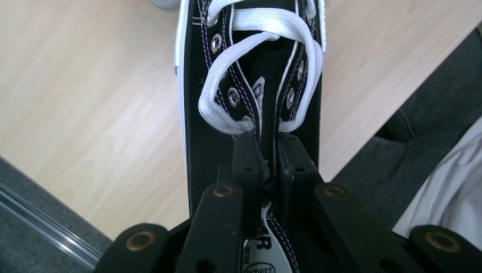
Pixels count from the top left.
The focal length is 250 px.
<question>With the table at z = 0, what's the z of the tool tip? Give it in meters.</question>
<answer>~0.197m.</answer>
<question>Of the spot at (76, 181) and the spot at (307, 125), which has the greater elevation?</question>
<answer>The spot at (307, 125).</answer>
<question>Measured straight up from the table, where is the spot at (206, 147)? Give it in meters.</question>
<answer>~0.150m.</answer>
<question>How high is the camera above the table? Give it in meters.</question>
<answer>~0.308m.</answer>
